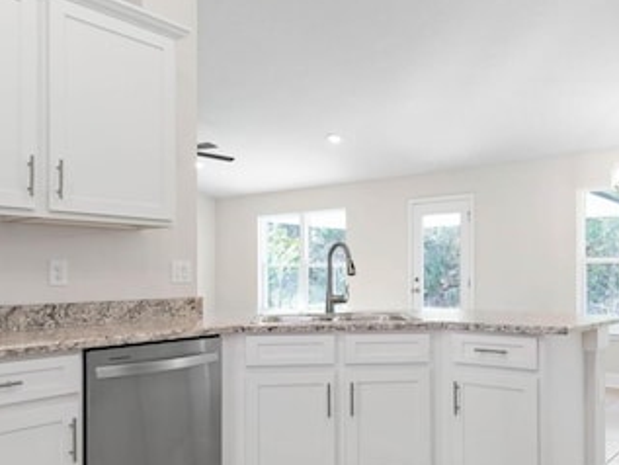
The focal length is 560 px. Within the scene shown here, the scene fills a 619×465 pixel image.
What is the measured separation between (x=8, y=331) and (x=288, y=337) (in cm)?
113

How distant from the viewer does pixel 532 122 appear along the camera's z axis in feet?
16.8

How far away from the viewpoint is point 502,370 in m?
2.42

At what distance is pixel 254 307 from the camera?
8766 millimetres

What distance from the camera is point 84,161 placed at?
2.46m

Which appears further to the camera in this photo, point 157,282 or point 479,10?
point 479,10

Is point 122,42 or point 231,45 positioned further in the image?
point 231,45

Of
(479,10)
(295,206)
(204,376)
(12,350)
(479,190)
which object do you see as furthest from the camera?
(295,206)

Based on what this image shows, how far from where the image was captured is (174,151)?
2782mm

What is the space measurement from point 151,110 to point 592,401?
257 centimetres

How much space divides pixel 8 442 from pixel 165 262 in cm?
116

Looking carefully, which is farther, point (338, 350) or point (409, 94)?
point (409, 94)

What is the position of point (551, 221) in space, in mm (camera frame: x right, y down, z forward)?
(2562, -112, 5681)

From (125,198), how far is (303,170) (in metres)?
4.89

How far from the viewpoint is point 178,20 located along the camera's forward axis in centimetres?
296

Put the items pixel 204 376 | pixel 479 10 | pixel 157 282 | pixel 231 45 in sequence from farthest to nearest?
pixel 231 45 > pixel 479 10 > pixel 157 282 > pixel 204 376

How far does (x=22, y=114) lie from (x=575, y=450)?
9.21 ft

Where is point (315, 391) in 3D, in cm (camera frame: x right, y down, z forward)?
(4, 74, 258)

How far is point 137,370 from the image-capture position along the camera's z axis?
87.5 inches

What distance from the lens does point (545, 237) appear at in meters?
5.72

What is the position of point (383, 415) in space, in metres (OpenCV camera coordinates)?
(0.36, 0.87, 2.59)

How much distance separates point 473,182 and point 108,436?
5.15 m

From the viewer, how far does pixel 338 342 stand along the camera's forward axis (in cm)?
260
